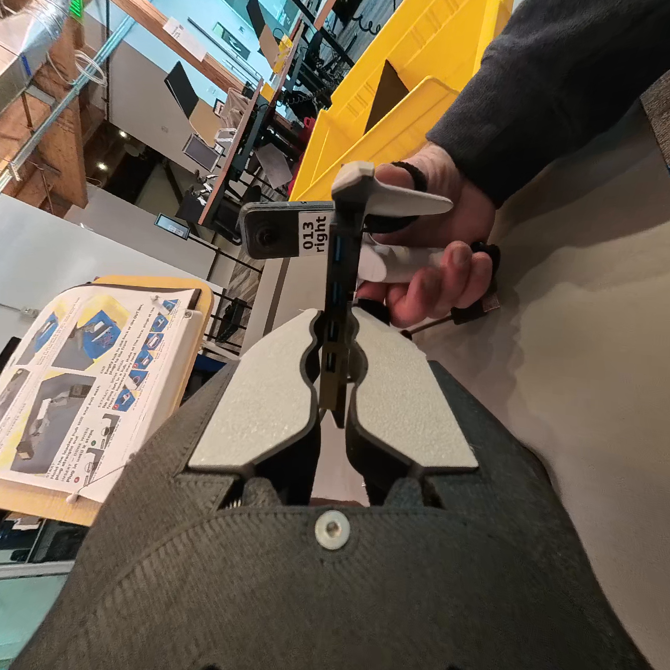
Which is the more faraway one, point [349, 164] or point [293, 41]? point [293, 41]
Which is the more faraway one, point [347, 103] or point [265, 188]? point [265, 188]
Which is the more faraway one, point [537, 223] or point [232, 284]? point [232, 284]
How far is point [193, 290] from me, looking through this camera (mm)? 421mm
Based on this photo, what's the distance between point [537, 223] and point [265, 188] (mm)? 5273mm
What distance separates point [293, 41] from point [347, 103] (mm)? 3568mm
